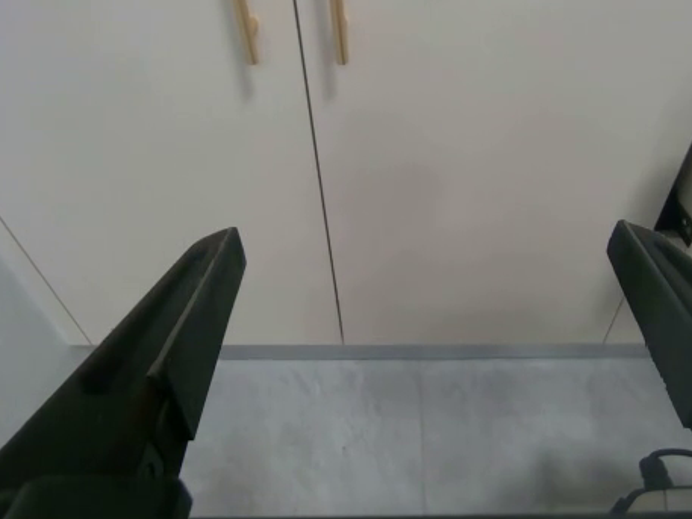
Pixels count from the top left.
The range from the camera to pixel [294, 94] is 18.9 inches.
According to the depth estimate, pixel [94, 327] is 29.2 inches from the camera.
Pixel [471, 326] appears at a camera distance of 27.7 inches.
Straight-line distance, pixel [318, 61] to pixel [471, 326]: 16.7 inches.
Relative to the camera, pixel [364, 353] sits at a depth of 32.5 inches.
